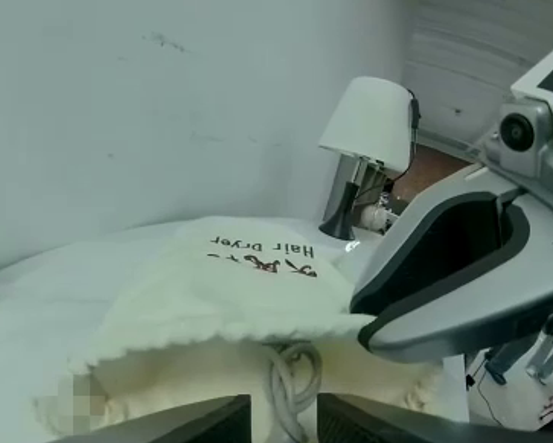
Query: How far away from the viewer does the surface at (466, 279) sit?
Result: approximately 7.1 cm
Query: Okay, the surface at (258, 431) versus the surface at (354, 111): which one's closer to the camera?
Result: the surface at (258, 431)
Query: What's the distance to the surface at (133, 134) from the camera position?
Result: approximately 34.2 cm
Query: So which is further, the surface at (145, 206) or the surface at (255, 93)?
Result: the surface at (255, 93)
Query: From the camera, how far is the surface at (393, 331)?
Result: approximately 7.8 cm
Query: Can you measure the surface at (255, 93) to the surface at (133, 134)?
Result: approximately 30.3 cm
Query: Q: distance between the surface at (258, 431) and the surface at (354, 111)?
Result: approximately 53.4 cm
